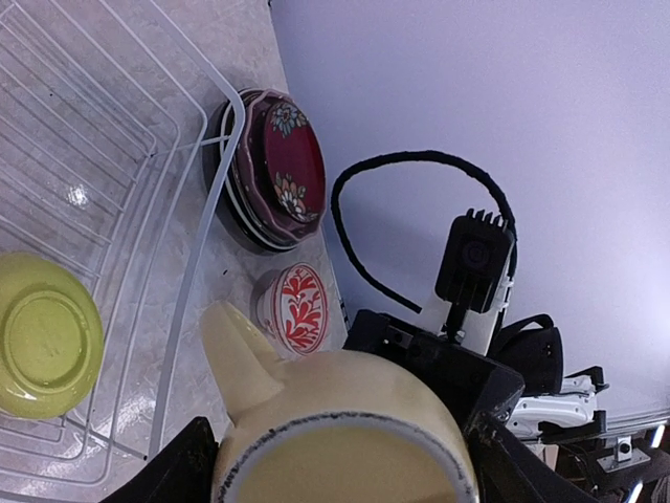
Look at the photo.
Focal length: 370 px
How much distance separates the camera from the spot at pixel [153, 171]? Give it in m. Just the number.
0.329
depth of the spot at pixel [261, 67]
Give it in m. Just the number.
0.519
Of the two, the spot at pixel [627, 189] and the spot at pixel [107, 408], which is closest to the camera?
spot at pixel [107, 408]
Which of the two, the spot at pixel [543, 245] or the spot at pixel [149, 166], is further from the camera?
spot at pixel [543, 245]
